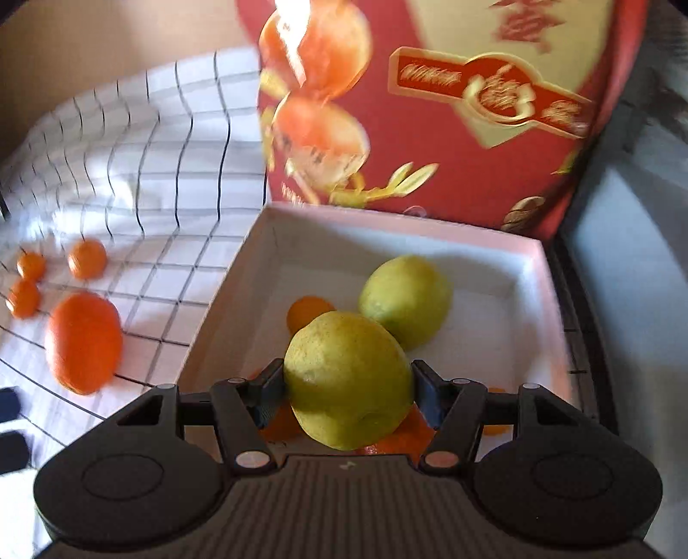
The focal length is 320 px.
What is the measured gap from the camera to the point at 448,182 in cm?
18.6

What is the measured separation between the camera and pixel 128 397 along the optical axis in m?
0.19

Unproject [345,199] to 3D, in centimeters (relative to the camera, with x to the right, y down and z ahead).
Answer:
(-0.2, -6.4, 22.2)

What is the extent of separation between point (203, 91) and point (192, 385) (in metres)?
0.28

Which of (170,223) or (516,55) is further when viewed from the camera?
(170,223)

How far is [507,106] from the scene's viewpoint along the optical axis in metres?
0.14

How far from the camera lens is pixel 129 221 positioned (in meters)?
0.29

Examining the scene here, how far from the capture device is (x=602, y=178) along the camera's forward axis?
0.581 ft

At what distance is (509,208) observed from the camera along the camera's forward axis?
0.19 m

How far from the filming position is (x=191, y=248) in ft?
0.94

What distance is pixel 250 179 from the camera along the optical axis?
0.30 m

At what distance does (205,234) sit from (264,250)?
12.2cm

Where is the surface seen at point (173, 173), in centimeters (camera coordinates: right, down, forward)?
(-18.0, -12.1, 28.0)

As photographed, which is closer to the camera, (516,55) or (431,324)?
(516,55)

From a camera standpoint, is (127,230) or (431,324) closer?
(431,324)

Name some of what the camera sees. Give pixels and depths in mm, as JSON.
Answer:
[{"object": "tall red snack bag", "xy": [430, 107], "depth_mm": 155}, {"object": "yellow-green lemon", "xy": [346, 379], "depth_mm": 106}, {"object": "white box", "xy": [529, 266], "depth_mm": 200}]

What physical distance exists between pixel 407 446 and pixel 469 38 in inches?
8.13

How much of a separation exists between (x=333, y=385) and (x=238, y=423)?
0.04m
